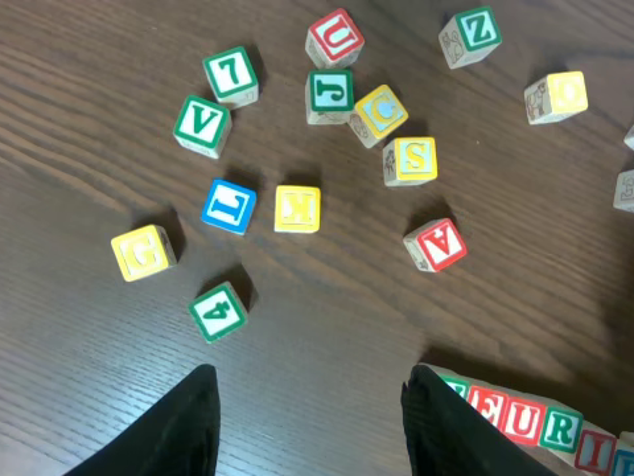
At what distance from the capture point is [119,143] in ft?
1.012

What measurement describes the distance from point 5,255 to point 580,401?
0.451 m

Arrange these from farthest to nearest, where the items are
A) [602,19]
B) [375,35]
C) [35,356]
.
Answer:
[602,19] > [375,35] > [35,356]

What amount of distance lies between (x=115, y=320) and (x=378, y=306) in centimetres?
19.3

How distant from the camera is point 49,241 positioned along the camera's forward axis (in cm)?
30.0

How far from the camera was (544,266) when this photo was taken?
0.347m

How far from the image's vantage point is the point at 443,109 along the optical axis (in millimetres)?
341

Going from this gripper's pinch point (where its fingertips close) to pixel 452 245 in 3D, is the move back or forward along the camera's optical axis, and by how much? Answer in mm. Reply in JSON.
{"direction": "forward", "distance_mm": 211}

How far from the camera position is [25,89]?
0.989 ft

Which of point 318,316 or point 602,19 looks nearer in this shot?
point 318,316

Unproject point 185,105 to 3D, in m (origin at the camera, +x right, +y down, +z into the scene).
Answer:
(-0.088, -0.089, 0.286)

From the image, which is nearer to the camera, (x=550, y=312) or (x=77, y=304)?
(x=77, y=304)

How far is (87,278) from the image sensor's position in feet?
0.991

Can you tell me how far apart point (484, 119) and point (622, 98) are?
12.6 centimetres

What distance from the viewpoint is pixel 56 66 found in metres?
0.305

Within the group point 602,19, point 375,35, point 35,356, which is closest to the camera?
point 35,356

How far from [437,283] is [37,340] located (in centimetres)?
29.6

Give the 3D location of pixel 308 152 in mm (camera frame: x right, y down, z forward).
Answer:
(-6, -65, 326)

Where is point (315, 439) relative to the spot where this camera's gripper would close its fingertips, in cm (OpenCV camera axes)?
(0.2, 11.6, 22.4)

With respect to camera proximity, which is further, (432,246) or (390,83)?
(390,83)

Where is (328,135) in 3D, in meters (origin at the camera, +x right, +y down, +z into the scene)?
(0.009, -0.078, 0.328)

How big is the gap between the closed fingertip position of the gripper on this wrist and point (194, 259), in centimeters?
23.4

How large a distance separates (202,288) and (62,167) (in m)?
0.133

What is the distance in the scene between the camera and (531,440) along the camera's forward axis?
30.9cm

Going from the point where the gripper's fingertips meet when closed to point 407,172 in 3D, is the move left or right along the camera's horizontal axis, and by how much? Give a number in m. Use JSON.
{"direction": "right", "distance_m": 0.067}

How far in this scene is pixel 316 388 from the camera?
32.0cm

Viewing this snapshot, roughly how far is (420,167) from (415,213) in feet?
0.142
